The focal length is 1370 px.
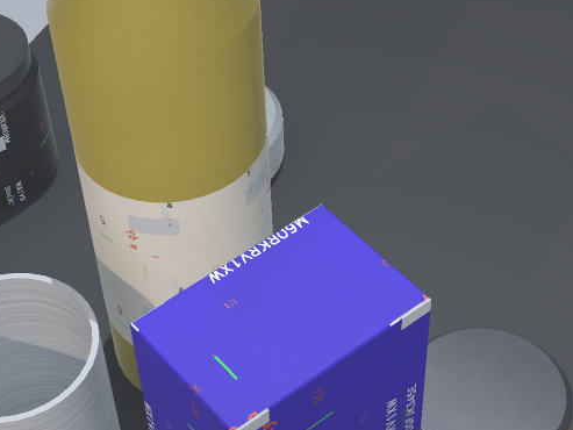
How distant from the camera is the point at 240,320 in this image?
53.2 centimetres

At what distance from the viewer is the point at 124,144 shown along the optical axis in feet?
1.857

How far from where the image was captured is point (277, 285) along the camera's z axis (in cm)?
54.3

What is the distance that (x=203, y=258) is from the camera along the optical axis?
621 millimetres

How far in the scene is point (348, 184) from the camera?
80.7 centimetres

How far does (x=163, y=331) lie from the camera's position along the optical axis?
52.9 cm

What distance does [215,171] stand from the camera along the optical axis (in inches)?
23.00

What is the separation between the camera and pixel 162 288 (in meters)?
0.634

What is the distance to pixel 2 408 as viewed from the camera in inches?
26.75
